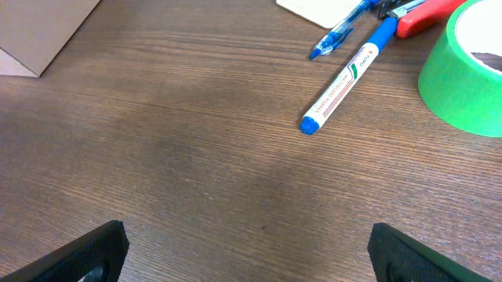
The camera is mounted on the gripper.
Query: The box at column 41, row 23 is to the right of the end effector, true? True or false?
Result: false
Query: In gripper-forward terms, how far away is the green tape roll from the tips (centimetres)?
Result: 9.5 centimetres
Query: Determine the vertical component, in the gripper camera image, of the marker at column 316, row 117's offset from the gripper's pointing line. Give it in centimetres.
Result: up: 0.6 centimetres
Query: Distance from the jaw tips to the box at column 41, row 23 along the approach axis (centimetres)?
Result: 26.2 centimetres
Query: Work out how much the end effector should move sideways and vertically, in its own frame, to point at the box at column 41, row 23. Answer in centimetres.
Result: left: 25.3 centimetres, up: 7.4 centimetres
